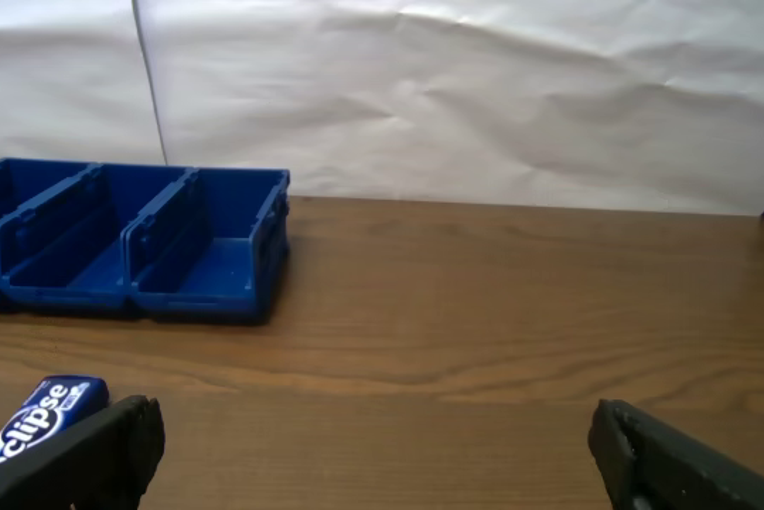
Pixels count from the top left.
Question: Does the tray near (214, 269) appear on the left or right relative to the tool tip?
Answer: left

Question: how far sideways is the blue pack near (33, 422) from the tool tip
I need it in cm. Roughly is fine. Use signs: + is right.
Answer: -20

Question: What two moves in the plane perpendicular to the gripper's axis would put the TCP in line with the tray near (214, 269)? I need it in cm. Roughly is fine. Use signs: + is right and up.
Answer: [-17, -15]

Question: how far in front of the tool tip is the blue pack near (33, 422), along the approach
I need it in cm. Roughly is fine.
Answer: 11

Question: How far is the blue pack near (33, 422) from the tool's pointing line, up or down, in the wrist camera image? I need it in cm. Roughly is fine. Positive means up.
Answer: -13

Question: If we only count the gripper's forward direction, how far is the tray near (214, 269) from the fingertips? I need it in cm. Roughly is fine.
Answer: 32

